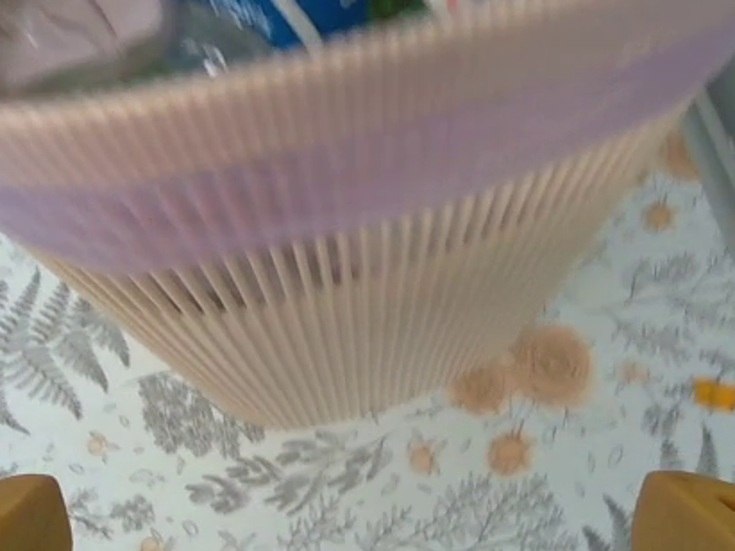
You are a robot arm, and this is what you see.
pixel [47, 492] depth (from camera) (centimeters): 9.0
farther of pixel [369, 342] and pixel [15, 516]: pixel [369, 342]
depth order pixel [732, 419] vs pixel [440, 160] - farther: pixel [732, 419]
